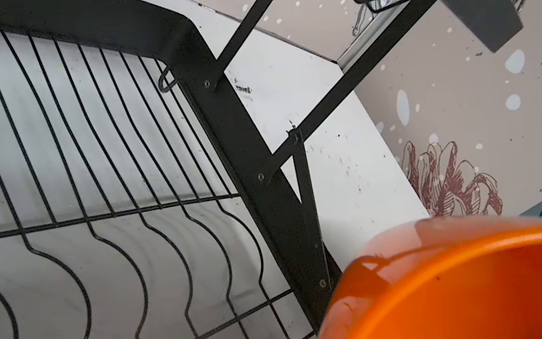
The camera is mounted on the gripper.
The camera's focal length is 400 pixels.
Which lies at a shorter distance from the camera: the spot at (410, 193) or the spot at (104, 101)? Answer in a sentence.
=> Out of the spot at (410, 193) and the spot at (104, 101), closest to the camera is the spot at (104, 101).
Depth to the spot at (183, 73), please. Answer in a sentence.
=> The camera is separated from the spot at (183, 73) by 39.1 centimeters.
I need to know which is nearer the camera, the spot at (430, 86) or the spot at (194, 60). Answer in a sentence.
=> For the spot at (430, 86) versus the spot at (194, 60), closer to the camera is the spot at (194, 60).
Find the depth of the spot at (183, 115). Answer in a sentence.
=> Relative to the camera, the spot at (183, 115) sits at a depth of 37.3 centimeters.
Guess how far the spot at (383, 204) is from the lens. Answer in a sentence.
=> The spot at (383, 204) has a depth from the camera of 58.7 centimeters.
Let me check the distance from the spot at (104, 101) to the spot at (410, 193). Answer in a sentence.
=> As the crow flies, the spot at (104, 101) to the spot at (410, 193) is 53.1 centimeters.
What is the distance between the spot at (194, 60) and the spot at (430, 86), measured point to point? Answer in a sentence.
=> The straight-line distance between the spot at (194, 60) and the spot at (430, 86) is 54.0 centimeters.
